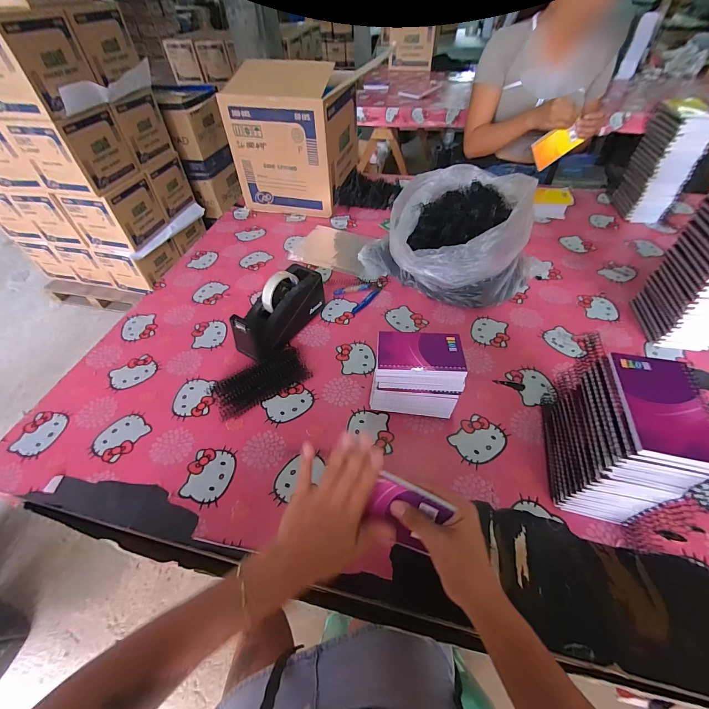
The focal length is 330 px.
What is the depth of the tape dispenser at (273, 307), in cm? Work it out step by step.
Edges: (318, 272), (239, 352)
True size ≈ 21.9 cm
Size in the image = √((318 − 239)² + (352 − 272)²) = 112 px
Distance from the camera = focal length × true size / size in the image = 330 × 21.9 / 112 = 64.5 cm
